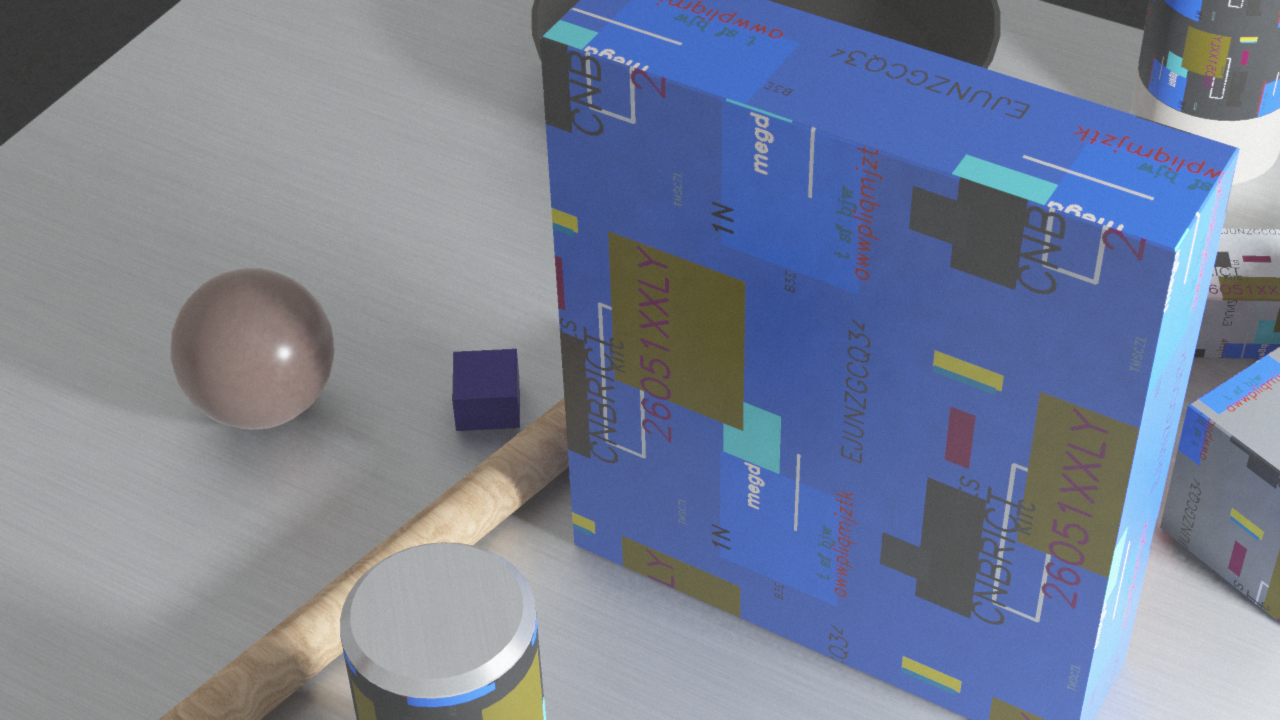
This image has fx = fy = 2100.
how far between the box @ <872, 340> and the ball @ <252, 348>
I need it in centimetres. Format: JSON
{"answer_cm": 30.0}
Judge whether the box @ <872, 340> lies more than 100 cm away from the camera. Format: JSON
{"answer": false}
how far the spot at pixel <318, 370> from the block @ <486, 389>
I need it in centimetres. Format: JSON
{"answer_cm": 7.3}
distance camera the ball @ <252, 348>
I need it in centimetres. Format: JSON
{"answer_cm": 88.7}
